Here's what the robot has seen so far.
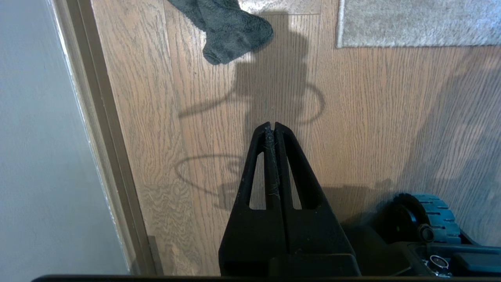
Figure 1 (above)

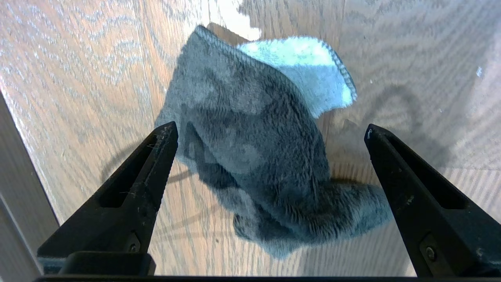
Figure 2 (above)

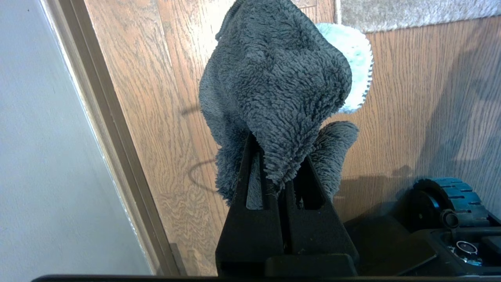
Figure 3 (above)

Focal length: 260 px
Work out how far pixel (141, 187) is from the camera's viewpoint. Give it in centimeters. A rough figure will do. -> approximately 53 cm
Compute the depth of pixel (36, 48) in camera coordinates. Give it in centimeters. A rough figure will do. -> approximately 33 cm
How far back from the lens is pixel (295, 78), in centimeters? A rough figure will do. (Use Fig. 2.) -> approximately 16 cm
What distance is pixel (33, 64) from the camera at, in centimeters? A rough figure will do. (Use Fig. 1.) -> approximately 32 cm
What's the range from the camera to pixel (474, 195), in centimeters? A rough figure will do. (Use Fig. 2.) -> approximately 18 cm
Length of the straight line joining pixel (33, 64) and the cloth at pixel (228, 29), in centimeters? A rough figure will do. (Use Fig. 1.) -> approximately 26 cm
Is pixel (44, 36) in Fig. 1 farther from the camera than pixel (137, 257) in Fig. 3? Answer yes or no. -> no
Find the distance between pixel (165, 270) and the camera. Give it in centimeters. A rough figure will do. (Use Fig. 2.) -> approximately 27 cm
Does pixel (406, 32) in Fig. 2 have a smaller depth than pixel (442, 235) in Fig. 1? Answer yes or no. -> yes
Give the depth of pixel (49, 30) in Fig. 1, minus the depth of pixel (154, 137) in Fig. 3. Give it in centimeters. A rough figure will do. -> -16 cm
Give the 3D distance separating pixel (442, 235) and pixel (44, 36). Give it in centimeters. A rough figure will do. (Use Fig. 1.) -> approximately 68 cm
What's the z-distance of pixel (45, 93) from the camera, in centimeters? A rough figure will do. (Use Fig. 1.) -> approximately 34 cm
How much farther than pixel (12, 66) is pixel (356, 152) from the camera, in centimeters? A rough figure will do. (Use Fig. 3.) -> approximately 21 cm
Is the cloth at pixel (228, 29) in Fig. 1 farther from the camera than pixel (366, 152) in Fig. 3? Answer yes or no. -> no
